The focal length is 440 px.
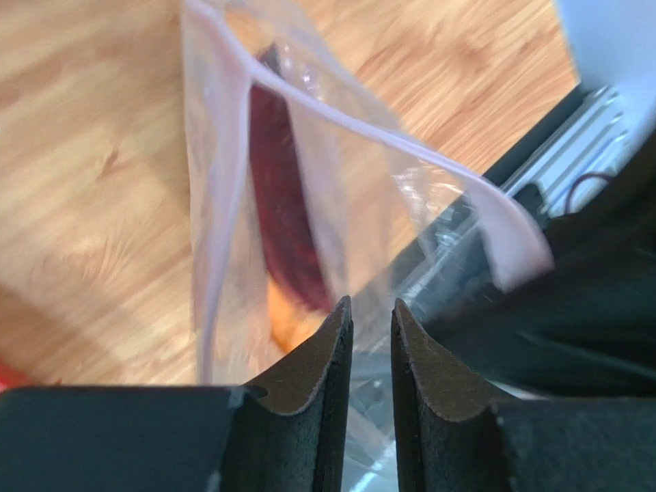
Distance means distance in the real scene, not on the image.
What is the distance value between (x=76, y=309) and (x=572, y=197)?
1.838 feet

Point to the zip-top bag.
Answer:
(219,154)

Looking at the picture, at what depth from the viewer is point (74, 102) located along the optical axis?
0.299 meters

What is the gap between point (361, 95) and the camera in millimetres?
393

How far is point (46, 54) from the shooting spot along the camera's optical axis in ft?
0.952

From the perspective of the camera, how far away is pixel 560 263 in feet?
0.367

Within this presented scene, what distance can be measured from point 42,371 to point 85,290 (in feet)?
0.190

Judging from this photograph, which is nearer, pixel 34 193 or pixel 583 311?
pixel 583 311

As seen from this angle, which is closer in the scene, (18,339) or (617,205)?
(617,205)

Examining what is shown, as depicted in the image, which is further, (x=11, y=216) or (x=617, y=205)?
(x=11, y=216)

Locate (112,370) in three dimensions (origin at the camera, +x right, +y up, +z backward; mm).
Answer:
(-151, -88, -328)

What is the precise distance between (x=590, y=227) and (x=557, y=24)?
1.709 feet

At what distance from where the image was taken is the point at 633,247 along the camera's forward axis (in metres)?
0.096

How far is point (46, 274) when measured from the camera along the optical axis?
0.303m

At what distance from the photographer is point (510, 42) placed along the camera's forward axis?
0.474m

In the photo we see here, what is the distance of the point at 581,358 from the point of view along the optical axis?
0.117 metres

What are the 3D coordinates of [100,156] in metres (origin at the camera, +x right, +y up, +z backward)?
(-0.149, 0.059, -0.309)

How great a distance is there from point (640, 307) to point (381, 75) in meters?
0.347
